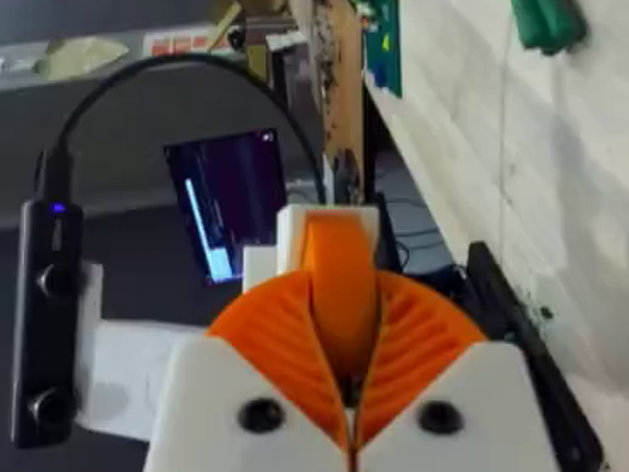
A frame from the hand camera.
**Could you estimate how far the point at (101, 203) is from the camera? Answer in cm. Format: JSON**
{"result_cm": 376.5}

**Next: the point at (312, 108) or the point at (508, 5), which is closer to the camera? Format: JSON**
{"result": "point at (508, 5)"}

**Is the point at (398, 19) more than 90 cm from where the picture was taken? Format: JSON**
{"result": false}

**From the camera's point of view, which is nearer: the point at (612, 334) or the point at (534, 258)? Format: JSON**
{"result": "point at (612, 334)"}

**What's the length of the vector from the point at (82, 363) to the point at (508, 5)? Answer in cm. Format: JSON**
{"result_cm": 33.6}

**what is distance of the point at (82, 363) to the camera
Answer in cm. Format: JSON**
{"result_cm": 32.9}

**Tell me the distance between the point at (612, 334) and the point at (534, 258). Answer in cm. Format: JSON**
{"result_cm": 9.5}

